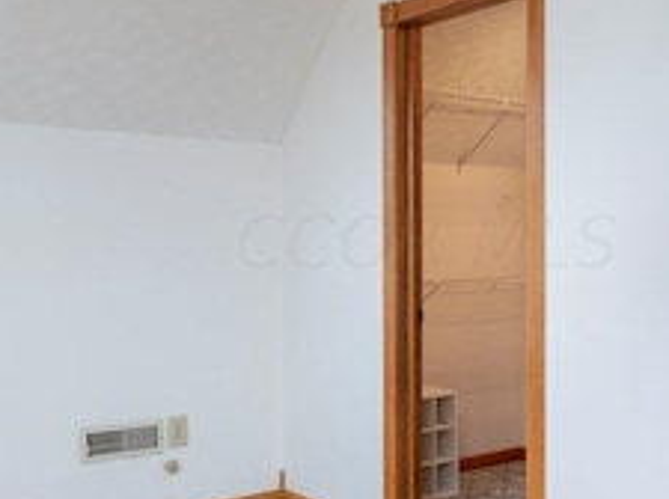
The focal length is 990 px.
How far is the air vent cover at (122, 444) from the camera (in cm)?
393.8
